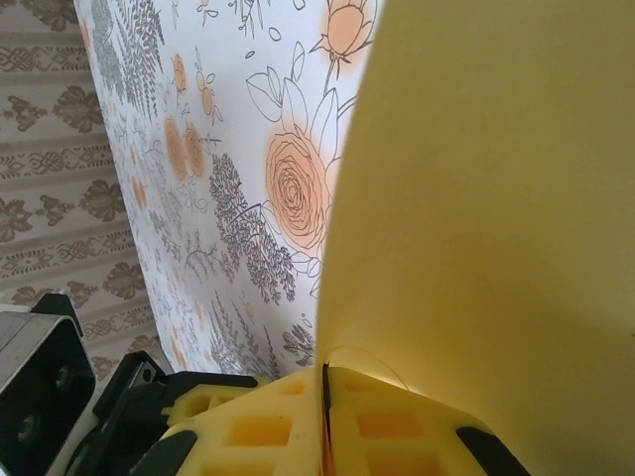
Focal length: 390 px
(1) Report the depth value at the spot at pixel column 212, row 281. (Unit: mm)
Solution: Roughly 247 mm.
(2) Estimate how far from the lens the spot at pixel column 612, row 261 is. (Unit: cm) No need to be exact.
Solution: Roughly 6 cm.
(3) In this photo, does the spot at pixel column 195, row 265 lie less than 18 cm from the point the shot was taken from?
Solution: No.
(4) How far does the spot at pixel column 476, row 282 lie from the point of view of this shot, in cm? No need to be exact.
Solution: Roughly 7 cm.
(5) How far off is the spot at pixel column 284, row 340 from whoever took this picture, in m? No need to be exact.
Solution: Roughly 0.17 m.
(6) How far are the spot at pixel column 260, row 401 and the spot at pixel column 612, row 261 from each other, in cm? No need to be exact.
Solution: Roughly 6 cm.
